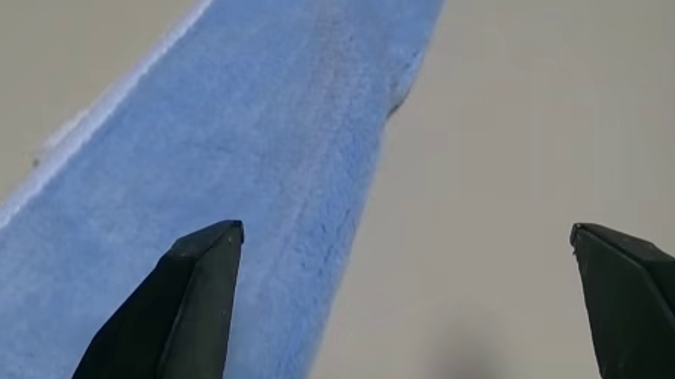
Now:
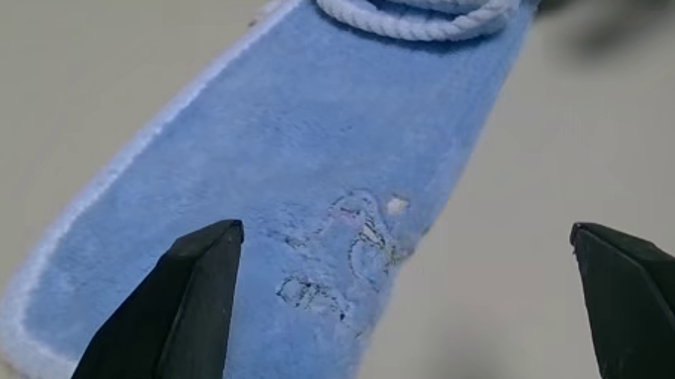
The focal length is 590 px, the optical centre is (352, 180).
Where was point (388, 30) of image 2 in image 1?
moved
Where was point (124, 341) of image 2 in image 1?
on the gripper
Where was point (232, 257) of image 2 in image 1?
on the gripper
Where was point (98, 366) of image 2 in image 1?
on the gripper
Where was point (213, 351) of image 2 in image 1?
on the gripper
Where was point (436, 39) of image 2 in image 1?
moved
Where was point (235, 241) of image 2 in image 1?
on the gripper
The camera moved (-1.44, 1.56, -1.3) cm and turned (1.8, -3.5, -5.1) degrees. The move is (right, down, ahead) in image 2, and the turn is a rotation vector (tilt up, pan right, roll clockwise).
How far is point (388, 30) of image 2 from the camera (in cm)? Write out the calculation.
Match in image 1: it moved, so can't triangulate
Estimated depth ≈ 24.8 cm
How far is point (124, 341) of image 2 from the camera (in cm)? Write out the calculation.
Match in image 1: it moves with the camera, so can't triangulate
Estimated depth ≈ 8.0 cm
